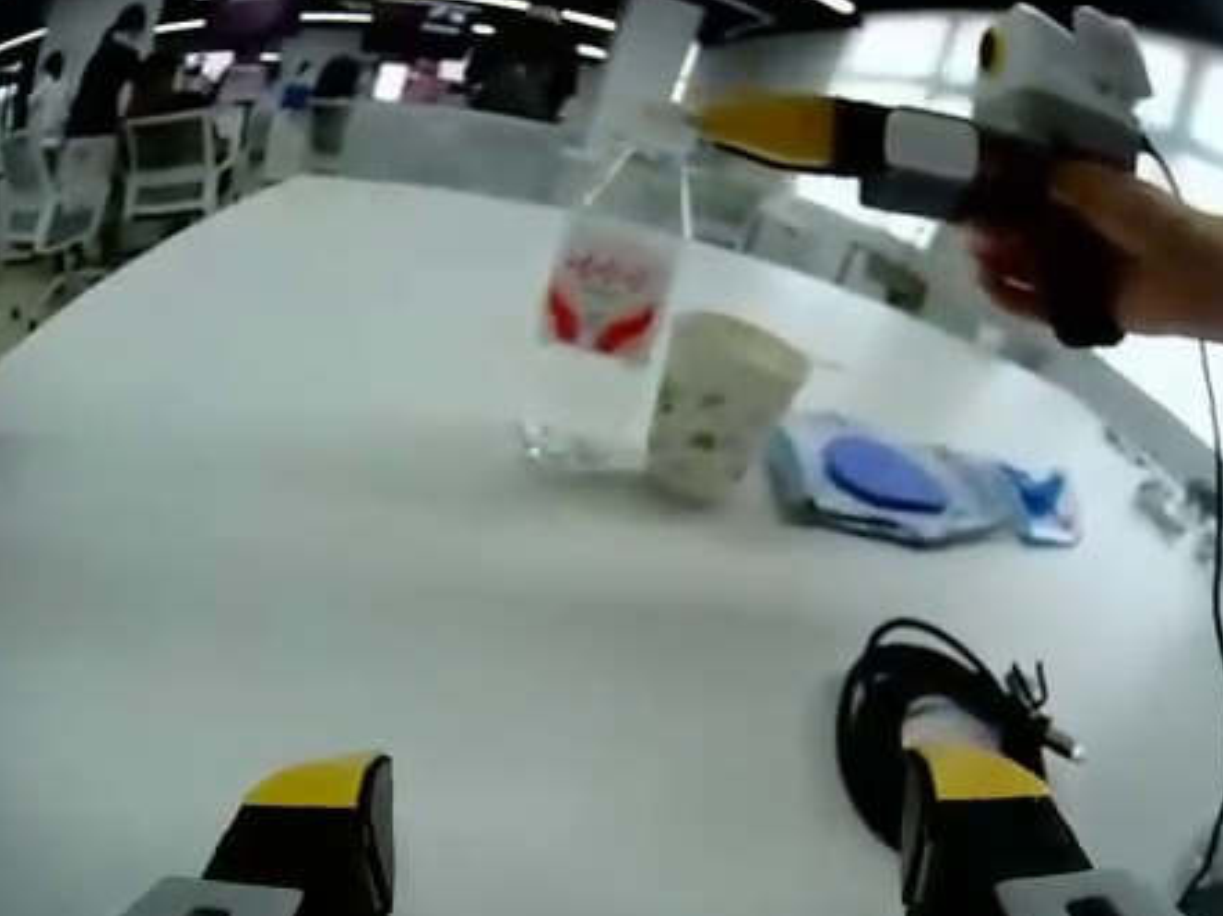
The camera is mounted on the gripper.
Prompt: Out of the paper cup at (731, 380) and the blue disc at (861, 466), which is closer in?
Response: The paper cup.

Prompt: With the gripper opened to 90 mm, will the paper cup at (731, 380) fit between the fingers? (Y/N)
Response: Y.

